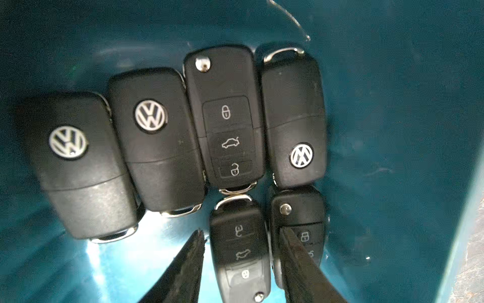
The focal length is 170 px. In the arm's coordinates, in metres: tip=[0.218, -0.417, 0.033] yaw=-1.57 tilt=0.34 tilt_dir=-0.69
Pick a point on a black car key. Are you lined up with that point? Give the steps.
Black car key: pixel (239, 243)
Spot straight below the gripper: (241, 241)
Gap right in the image ~ -0.002 m
Gap up in the image ~ 0.001 m
Image right, in the arm's axes = (cos(yaw), sin(yaw)) = (cos(-1.57), sin(-1.57)) = (0.001, -1.000)
Image up, in the arm's axes = (-sin(yaw), cos(yaw)) = (1.000, 0.001)
Move = gap right * image right + gap up * image up = -0.002 * (0.001, -1.000) + 0.001 * (1.000, 0.001) = (0.001, 0.002) m
Goal = tip + move = (0.218, -0.417) + (0.001, 0.002) = (0.219, -0.415) m
Distance to move = sqrt(0.001**2 + 0.002**2) = 0.002 m
Lined up (within 0.02 m)? 0.002 < 0.02, so yes
